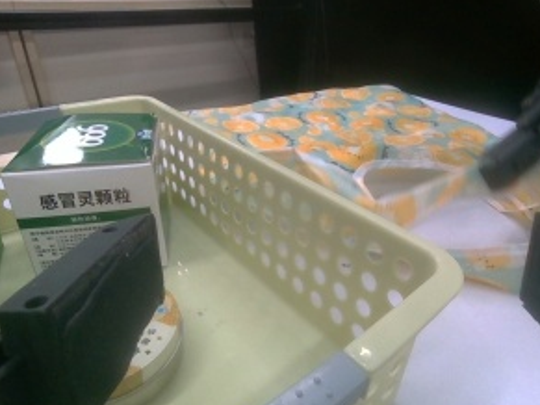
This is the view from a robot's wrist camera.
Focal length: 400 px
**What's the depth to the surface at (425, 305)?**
126 mm

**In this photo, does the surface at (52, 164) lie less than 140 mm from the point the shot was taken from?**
no

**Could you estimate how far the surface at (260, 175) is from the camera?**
227 mm

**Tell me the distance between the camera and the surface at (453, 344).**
216 mm

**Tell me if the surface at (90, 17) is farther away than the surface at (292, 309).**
yes

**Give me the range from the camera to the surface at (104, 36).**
1396 mm

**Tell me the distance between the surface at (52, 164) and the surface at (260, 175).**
113 mm

